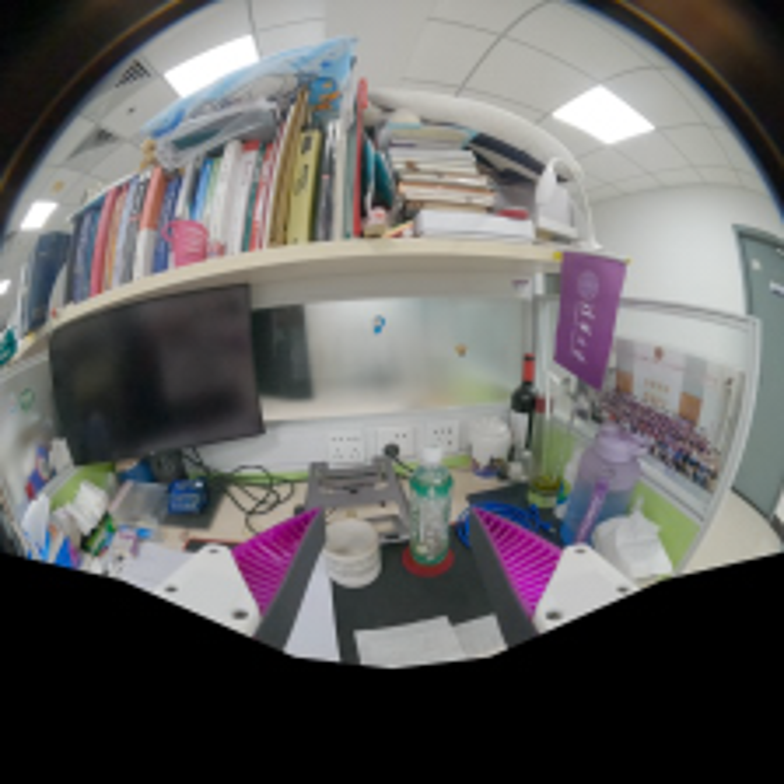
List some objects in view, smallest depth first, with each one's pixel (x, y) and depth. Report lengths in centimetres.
- pink mesh basket: [264, 561], 9.5 cm
- pink mesh basket: [526, 558], 9.6 cm
- white paper sheet: [432, 642], 29.7 cm
- white paper sheet: [313, 635], 30.5 cm
- pink mesh basket: [187, 239], 33.1 cm
- book: [169, 201], 36.0 cm
- book: [239, 194], 36.8 cm
- book: [306, 166], 37.4 cm
- purple pennant flag: [589, 295], 37.6 cm
- green plastic bottle: [428, 484], 38.9 cm
- red round coaster: [411, 565], 44.3 cm
- blue cable: [530, 519], 51.5 cm
- dark wine bottle: [523, 400], 66.8 cm

